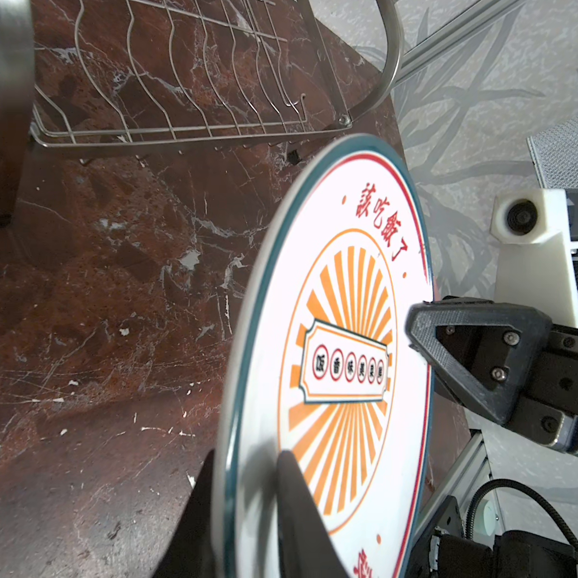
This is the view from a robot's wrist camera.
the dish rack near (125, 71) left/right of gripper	left
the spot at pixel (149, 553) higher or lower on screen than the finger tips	lower
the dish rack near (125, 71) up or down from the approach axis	up
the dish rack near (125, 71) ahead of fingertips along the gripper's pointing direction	25.5 centimeters
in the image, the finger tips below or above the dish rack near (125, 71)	below
